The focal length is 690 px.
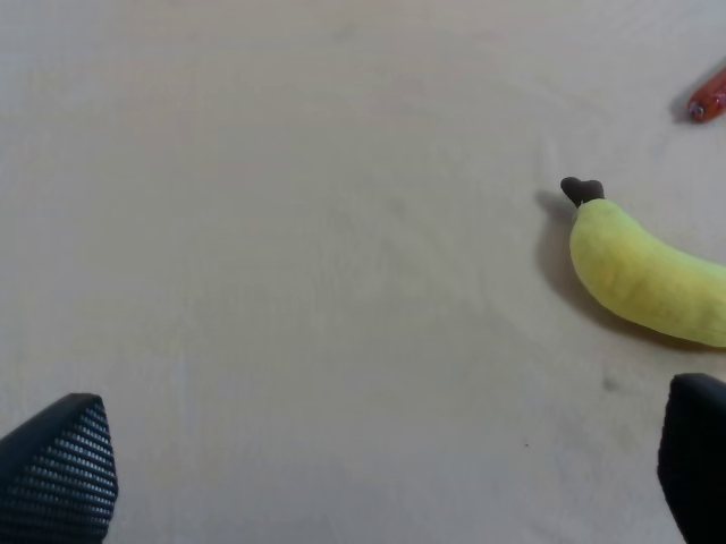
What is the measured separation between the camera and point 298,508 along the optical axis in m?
0.351

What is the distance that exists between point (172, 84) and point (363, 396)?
291 millimetres

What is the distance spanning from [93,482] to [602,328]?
1.182 ft

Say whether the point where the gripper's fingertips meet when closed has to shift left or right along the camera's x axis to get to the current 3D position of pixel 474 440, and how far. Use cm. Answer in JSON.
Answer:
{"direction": "right", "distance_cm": 5.5}

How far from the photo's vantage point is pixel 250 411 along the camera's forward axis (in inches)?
14.95

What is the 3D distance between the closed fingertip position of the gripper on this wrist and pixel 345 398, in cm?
27.0

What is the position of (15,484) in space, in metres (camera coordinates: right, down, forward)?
(-0.046, 0.028, 0.092)

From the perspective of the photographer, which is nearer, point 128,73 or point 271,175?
point 271,175

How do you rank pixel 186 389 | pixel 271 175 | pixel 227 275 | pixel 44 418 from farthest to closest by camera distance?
pixel 271 175 > pixel 227 275 > pixel 186 389 > pixel 44 418

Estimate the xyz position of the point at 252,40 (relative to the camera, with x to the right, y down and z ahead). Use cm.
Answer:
(-9.2, -18.8, 56.1)

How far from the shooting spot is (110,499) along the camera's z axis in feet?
0.400

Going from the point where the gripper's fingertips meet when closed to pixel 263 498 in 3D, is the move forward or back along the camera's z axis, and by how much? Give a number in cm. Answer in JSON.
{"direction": "forward", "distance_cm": 23.4}

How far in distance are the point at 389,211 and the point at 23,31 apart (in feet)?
1.101

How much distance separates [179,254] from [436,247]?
0.537 ft

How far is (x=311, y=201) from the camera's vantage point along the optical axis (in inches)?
18.42

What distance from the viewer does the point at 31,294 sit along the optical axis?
0.415 metres

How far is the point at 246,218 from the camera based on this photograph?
1.497 ft

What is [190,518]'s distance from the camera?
34.7 cm

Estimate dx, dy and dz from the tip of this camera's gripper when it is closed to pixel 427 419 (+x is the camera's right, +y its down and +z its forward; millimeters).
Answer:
(30, 53, 261)

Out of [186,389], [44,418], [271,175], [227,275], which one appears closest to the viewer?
[44,418]

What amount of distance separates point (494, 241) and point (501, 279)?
0.098 ft

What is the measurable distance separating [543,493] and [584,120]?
0.956 ft

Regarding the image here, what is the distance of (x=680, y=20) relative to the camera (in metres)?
0.603

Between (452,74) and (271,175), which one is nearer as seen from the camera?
(271,175)

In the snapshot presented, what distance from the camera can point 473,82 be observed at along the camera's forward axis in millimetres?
545

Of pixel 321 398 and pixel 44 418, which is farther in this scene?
pixel 321 398

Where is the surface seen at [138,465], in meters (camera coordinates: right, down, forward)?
(-0.117, 0.099, 0.360)
